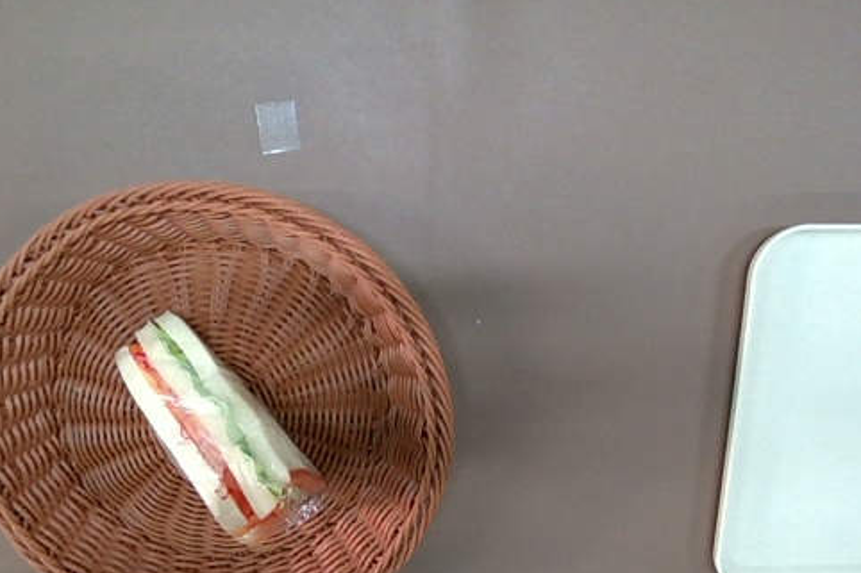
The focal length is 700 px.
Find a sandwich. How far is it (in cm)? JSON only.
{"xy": [215, 431], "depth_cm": 37.4}
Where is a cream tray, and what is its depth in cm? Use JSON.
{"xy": [836, 447], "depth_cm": 47.8}
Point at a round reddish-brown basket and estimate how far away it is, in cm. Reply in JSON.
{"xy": [52, 518], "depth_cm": 45.0}
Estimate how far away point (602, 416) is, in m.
0.475
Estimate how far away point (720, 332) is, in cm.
46.1
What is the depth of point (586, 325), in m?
0.461
